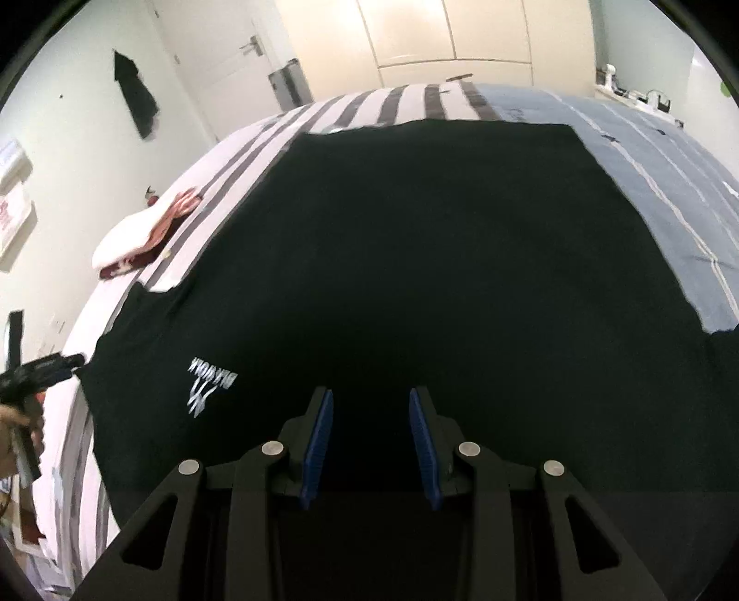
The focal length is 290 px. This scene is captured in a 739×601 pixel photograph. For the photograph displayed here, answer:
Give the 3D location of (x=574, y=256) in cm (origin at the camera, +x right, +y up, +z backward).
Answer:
(16.8, 5.2, -18.6)

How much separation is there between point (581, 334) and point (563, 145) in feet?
1.110

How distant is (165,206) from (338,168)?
341 millimetres

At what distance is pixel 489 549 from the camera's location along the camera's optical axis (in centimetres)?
4.0

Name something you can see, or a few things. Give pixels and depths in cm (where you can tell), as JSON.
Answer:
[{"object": "lever handle", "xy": [251, 46]}, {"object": "blue striped cover", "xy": [669, 184]}, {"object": "bed", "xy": [407, 104], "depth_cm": 50.9}, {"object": "dark garment", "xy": [136, 99]}]

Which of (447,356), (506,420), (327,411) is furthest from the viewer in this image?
(447,356)

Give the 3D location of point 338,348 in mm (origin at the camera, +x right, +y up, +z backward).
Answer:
(-21, -19, -188)

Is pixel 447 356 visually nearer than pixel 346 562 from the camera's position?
No

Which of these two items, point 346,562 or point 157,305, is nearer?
point 346,562

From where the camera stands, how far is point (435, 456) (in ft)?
0.238

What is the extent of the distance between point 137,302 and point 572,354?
46.4 cm

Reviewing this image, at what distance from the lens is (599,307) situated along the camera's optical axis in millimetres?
157

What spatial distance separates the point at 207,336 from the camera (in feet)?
0.736

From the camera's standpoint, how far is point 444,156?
30.4 cm

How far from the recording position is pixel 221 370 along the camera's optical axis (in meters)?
0.200

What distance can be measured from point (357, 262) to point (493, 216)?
0.129 m

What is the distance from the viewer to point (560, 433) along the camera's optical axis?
0.123 m

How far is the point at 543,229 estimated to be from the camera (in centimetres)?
20.9
